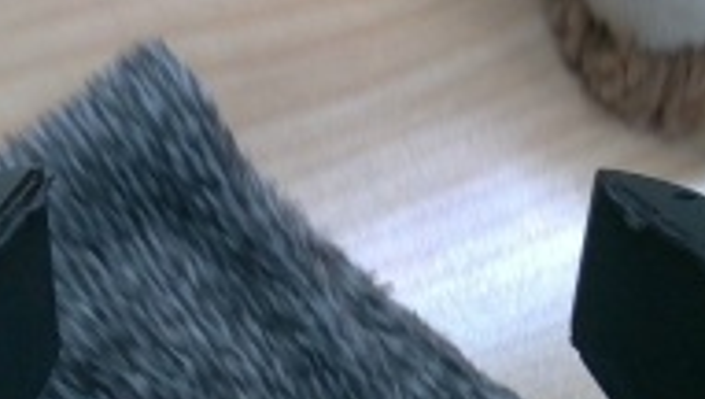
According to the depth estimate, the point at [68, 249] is 14.1 cm from the camera.
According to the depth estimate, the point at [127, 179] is 14.7 cm from the camera.
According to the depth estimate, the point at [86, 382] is 12.8 cm from the camera.
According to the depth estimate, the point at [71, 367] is 12.9 cm from the camera.
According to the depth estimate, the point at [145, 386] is 13.0 cm from the camera.
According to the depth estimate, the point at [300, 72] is 17.3 cm from the camera.
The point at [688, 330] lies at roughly 8.7 cm from the camera.
